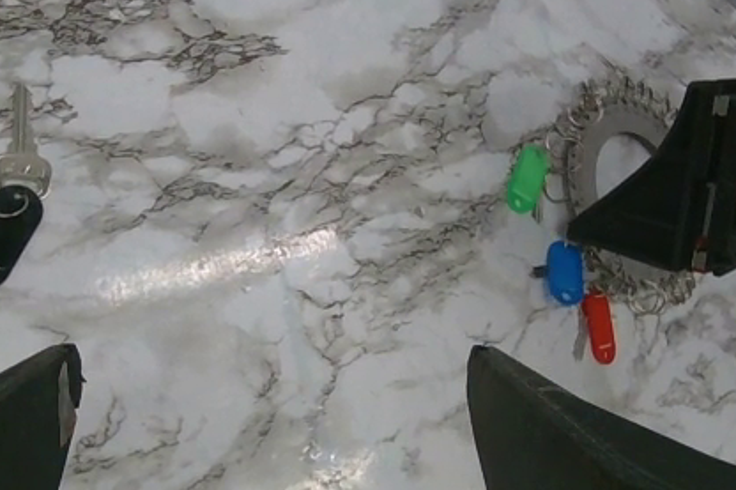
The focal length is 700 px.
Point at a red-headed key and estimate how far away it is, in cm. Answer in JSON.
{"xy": [597, 306], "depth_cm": 44.9}
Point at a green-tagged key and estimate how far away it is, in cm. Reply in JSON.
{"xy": [529, 174], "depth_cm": 43.9}
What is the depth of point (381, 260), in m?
0.39
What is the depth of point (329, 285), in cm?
37.1
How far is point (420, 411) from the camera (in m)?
0.38
